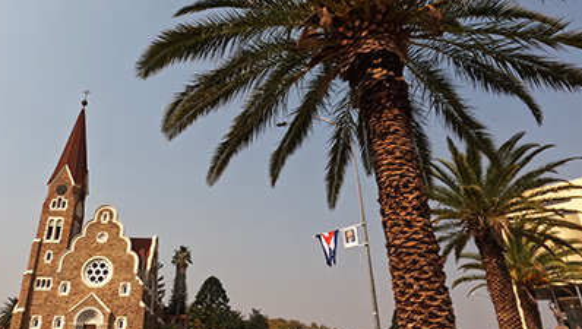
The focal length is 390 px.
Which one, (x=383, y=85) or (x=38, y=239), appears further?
(x=38, y=239)

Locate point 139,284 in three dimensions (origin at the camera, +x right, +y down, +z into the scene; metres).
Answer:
(-16.95, 13.40, 41.60)

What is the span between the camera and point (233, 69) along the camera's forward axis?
28.7 feet

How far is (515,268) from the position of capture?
2491 cm

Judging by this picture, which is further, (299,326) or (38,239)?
(299,326)

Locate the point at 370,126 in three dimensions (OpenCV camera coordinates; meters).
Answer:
(1.26, -0.61, 6.73)

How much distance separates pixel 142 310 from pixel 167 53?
39.4 meters

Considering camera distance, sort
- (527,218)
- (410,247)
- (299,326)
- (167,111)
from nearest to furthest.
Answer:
(410,247) → (167,111) → (527,218) → (299,326)

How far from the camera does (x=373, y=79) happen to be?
6.63m

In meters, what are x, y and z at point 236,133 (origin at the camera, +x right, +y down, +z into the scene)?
(-1.44, -0.78, 9.94)

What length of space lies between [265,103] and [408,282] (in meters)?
5.40

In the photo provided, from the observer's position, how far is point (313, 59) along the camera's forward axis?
783cm

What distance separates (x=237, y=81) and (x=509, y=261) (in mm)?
22460

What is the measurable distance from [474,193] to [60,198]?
46.8m

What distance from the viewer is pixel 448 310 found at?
5612 millimetres

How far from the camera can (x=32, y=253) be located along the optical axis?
136 feet

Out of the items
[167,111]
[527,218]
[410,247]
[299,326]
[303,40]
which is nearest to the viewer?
[410,247]

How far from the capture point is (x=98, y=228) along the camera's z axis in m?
44.2

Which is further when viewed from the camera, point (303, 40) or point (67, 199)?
point (67, 199)

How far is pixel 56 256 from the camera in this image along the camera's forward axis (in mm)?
42472

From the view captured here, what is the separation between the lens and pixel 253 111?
962 cm

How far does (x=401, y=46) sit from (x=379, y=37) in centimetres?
67

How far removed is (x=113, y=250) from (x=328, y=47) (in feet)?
142
